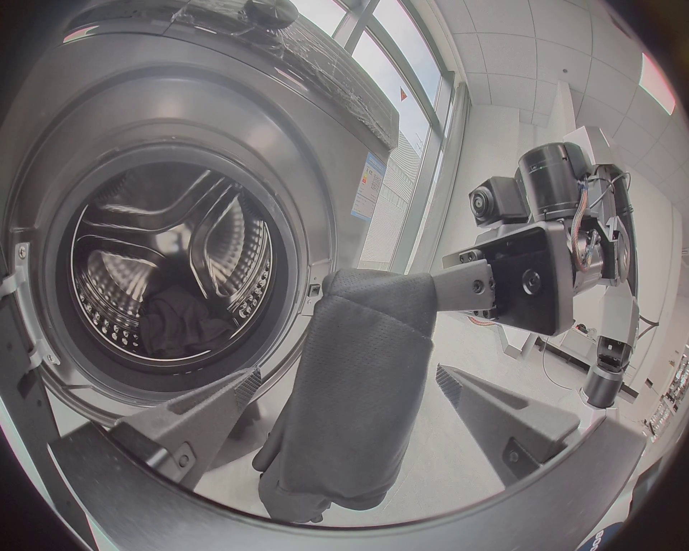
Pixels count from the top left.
Query: Measure the straight-line distance from the spot at 372,336 to the spot at 356,239. In centimetres, please.
Result: 26.9
Query: From where the camera sits, does the spot at 320,233 lie nearer than the spot at 371,197?
Result: Yes.
Query: Quick one: the spot at 372,336 or the spot at 205,142, which is farther out from the camera?
Result: spot at 205,142
Query: Compare the depth of the spot at 198,362 and the spot at 291,150. Which is farther?
Result: spot at 198,362
Query: Quick check: how far is the spot at 205,142 from the spot at 320,233, in centimetres?
Result: 19.0
Query: Quick sanity check: the spot at 356,239 more than 50cm out from the camera?
Result: No.
